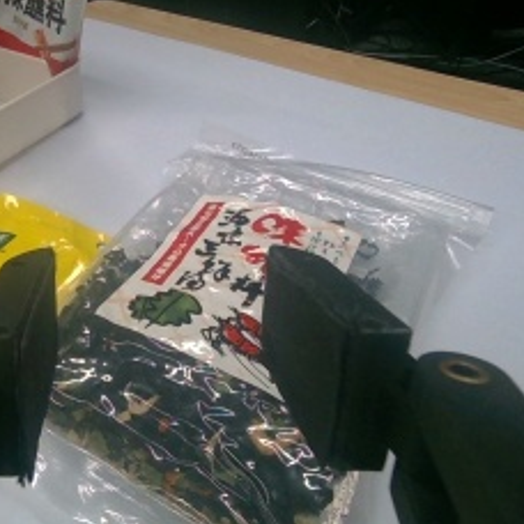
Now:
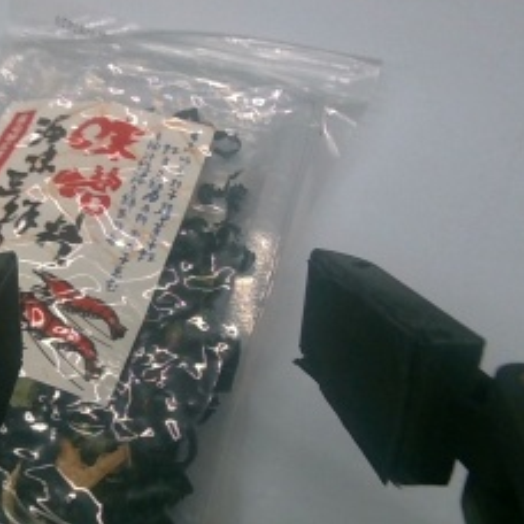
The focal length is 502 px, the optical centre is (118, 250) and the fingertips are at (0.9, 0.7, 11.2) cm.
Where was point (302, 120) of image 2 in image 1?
[430, 240]
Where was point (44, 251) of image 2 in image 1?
[236, 295]
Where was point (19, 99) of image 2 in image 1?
[209, 194]
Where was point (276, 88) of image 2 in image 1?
[409, 215]
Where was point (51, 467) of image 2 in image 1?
[244, 433]
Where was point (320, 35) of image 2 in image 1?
[444, 183]
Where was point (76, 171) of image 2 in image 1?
[258, 247]
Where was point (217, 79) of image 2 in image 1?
[362, 202]
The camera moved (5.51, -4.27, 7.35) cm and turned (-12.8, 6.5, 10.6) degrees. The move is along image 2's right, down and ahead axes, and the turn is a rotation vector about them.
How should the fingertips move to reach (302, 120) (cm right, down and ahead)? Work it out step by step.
Same point in image 1: (430, 240)
Lens distortion: small
Without the rotation = (430, 240) rotated by (12.8, -6.5, -10.6) degrees = (350, 78)
Disparity in x = 350 − 302 = 48 px
Pixels from centre = 350 − 118 = 232 px
Depth = (focal length × move right − pixels from centre × move ahead) / disparity = (502 × 5.51 − 232 × 7.35) / 48 = (2766.02 − 1705.2) / 48 = 1060.82 / 48 = 22.1 cm
Right of the camera = (x − centre x) × depth / focal length = (302 − 118) × 22.1 / 502 = 8.1 cm
Down from the camera = (y − centre y) × depth / focal length = (120 − 250) × 22.1 / 502 = -5.7 cm
Offset = (right, down, depth) − fingertips = (8.1, -5.7, 22.1) − (0.9, 0.7, 11.2) = (7.2, -6.4, 10.9) cm
If I closed now, would that point be between the fingertips? no
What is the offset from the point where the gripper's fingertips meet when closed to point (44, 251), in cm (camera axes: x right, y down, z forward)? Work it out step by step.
Same point in image 1: (236, 295)
Lens distortion: small
Without the rotation = (236, 295) rotated by (12.8, -6.5, -10.6) degrees = (174, 166)
Disparity in x = 174 − 44 = 130 px
Pixels from centre = 174 − 118 = 56 px
Depth = (focal length × move right − pixels from centre × move ahead) / disparity = (502 × 5.51 − 56 × 7.35) / 130 = (2766.02 − 411.6) / 130 = 2354.42 / 130 = 18.1 cm
Right of the camera = (x − centre x) × depth / focal length = (44 − 118) × 18.1 / 502 = -2.7 cm
Down from the camera = (y − centre y) × depth / focal length = (251 − 250) × 18.1 / 502 = 0.0 cm
Offset = (right, down, depth) − fingertips = (-2.7, 0.0, 18.1) − (0.9, 0.7, 11.2) = (-3.6, -0.7, 6.9) cm
If I closed now, would that point be between the fingertips? no
